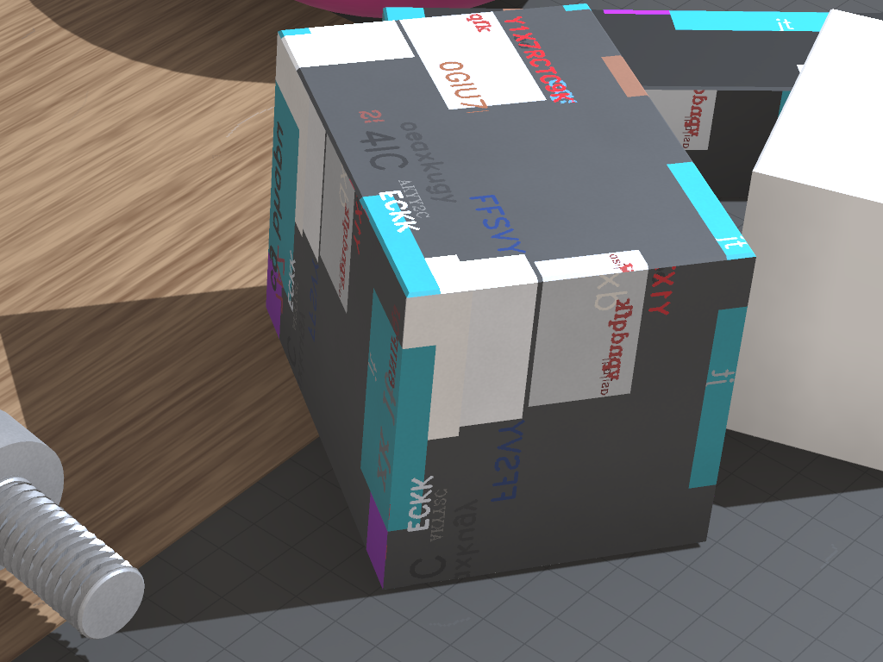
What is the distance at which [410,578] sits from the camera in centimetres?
65.1

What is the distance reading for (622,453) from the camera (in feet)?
2.124

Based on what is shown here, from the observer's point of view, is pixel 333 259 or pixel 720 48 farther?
pixel 720 48

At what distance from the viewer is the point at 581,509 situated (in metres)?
0.655

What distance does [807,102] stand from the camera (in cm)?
69.4

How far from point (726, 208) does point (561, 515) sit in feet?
0.586

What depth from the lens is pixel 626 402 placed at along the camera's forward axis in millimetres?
637

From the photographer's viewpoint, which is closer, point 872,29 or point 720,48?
point 872,29

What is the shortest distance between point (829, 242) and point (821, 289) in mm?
14

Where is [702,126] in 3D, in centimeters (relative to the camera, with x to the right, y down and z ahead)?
(7.7, -6.1, 78.7)

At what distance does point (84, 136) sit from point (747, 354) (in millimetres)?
227

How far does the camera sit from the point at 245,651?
0.633 metres

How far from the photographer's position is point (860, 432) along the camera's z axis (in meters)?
0.700

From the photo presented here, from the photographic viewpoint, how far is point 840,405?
69.7 cm

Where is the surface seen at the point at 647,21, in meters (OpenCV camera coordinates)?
(0.063, -0.094, 0.808)

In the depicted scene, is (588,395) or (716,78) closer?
(588,395)

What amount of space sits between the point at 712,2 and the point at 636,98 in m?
0.240
